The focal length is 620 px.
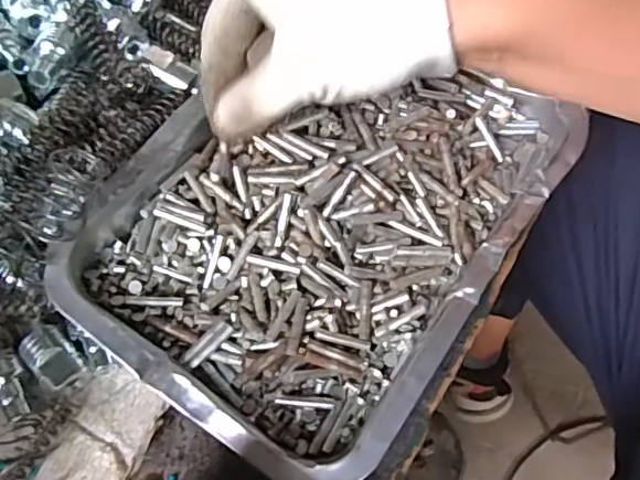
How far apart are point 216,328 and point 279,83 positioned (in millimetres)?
114

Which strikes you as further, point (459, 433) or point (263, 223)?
point (459, 433)

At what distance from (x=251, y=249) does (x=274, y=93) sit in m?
0.08

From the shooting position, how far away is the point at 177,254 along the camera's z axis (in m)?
0.31

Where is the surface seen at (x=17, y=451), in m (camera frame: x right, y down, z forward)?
(-0.139, 0.097, 0.284)

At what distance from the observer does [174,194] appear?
31.8 cm

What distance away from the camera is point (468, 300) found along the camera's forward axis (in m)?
0.29

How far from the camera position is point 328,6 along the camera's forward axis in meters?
0.26

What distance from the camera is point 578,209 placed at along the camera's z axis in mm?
484

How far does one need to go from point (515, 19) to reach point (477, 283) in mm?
117

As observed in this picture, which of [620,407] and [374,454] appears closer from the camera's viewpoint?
[374,454]

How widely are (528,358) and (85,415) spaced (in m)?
0.72

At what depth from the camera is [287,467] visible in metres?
0.26

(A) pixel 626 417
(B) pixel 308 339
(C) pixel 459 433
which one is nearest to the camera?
(B) pixel 308 339

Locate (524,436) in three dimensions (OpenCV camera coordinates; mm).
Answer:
(281, 269, 834)

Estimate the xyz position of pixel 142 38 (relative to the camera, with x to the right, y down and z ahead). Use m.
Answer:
(-0.100, -0.114, 0.354)

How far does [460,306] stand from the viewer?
0.942 ft

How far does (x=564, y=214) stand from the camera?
489 millimetres

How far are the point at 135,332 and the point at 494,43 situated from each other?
201 millimetres

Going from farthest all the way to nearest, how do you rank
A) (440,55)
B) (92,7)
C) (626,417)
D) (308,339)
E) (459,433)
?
(459,433) → (626,417) → (92,7) → (308,339) → (440,55)

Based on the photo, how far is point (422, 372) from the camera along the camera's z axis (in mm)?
272

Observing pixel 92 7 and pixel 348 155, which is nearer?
pixel 348 155

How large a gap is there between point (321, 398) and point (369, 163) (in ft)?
0.38
